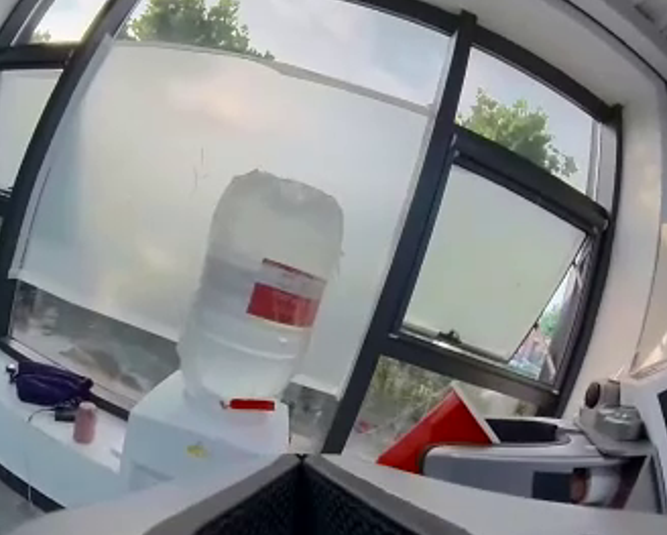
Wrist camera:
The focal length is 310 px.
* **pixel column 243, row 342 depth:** 49.7 centimetres.
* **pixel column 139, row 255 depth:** 111.3 centimetres.
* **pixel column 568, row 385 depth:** 112.0 centimetres.
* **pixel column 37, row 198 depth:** 107.5 centimetres.
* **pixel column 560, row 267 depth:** 123.2 centimetres.
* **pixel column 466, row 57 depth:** 119.2 centimetres.
